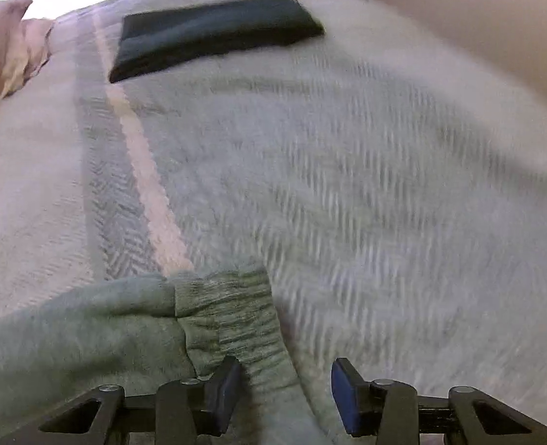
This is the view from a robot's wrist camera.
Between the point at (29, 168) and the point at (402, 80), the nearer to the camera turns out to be the point at (29, 168).
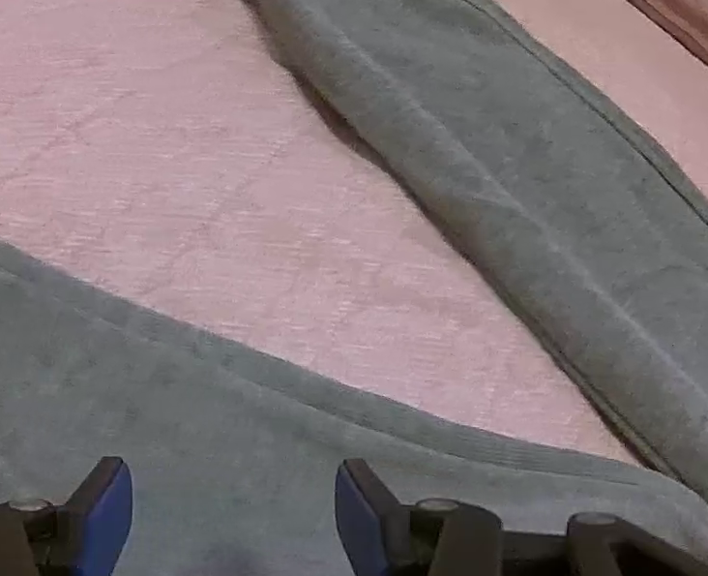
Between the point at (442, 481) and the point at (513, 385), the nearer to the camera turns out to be the point at (442, 481).
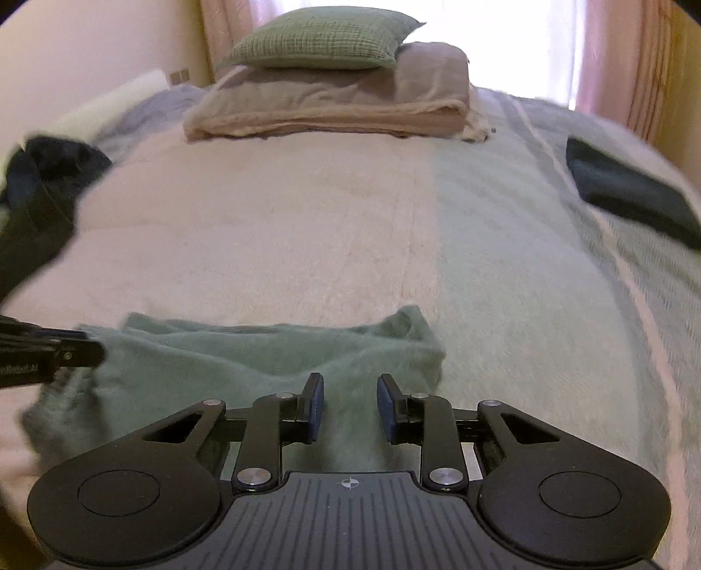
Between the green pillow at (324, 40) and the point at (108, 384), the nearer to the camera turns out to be the point at (108, 384).
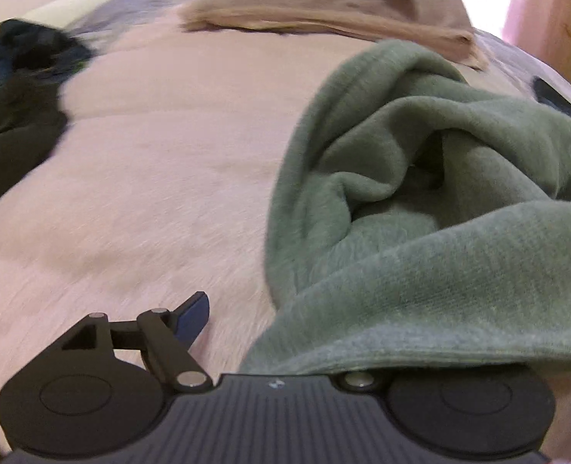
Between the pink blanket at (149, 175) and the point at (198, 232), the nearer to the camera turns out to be the point at (198, 232).
